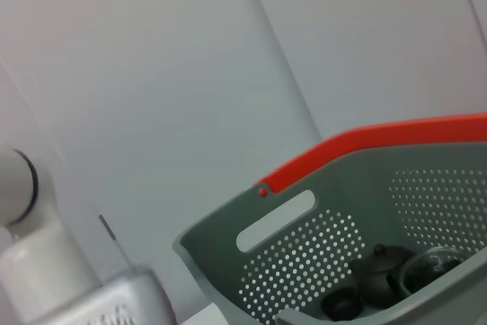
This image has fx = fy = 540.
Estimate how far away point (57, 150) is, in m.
0.767
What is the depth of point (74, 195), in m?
0.786
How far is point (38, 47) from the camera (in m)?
0.730
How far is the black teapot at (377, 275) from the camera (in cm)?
61.1
